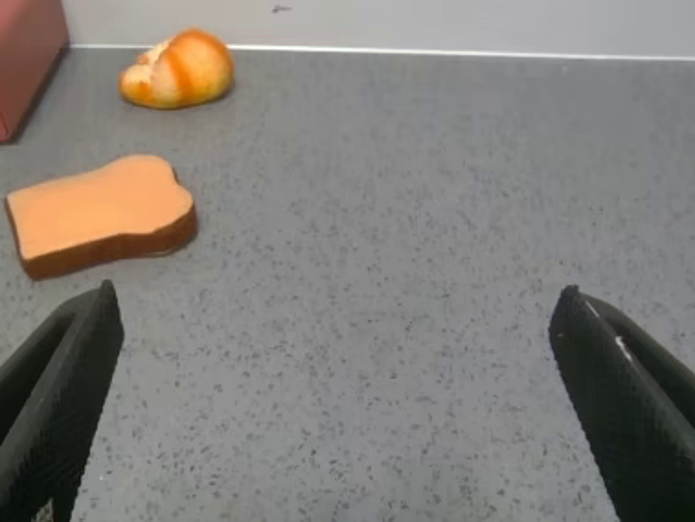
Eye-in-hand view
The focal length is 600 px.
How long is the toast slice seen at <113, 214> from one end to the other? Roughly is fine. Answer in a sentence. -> The maximum extent of the toast slice seen at <113, 214> is roughly 12 cm.
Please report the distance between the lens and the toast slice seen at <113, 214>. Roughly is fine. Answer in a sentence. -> Relative to the camera, the toast slice seen at <113, 214> sits at a depth of 39 cm.
